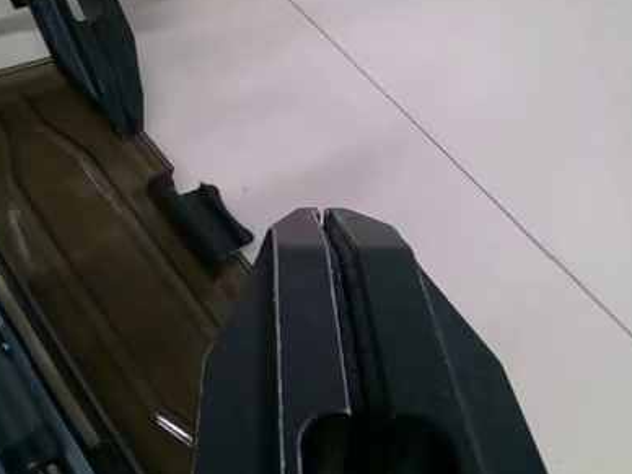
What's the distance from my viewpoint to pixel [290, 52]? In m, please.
0.373 metres

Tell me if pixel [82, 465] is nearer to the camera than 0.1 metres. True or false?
false

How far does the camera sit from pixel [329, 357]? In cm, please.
6.4 centimetres

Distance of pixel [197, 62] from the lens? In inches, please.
13.2 inches

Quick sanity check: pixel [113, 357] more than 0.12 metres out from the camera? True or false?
true

